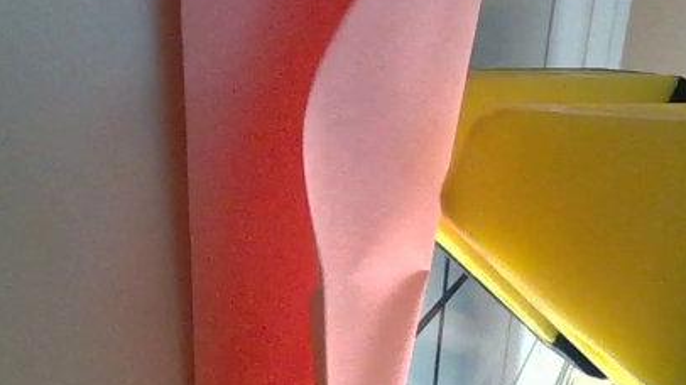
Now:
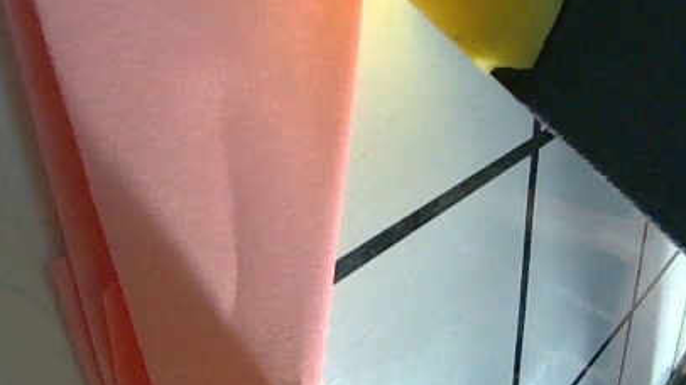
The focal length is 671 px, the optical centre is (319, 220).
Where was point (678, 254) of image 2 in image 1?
[526, 361]
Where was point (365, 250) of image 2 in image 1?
out of view
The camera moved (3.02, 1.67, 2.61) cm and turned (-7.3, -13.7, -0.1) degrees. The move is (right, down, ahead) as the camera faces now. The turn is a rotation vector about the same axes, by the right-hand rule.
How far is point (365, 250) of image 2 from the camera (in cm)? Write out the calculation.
Match in image 1: out of view, so can't triangulate
Estimated depth ≈ 11.0 cm
